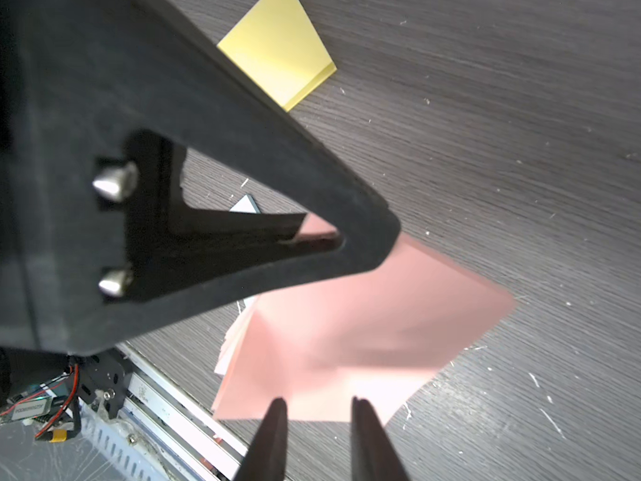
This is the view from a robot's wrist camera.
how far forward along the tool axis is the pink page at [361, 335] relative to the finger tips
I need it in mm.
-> 18 mm
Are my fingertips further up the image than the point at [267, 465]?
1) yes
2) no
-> 1) yes
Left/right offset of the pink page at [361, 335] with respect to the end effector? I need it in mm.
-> 11 mm right
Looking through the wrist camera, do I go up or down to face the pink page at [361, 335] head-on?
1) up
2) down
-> 1) up
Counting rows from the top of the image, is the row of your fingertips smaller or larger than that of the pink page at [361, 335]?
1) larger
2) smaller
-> 1) larger
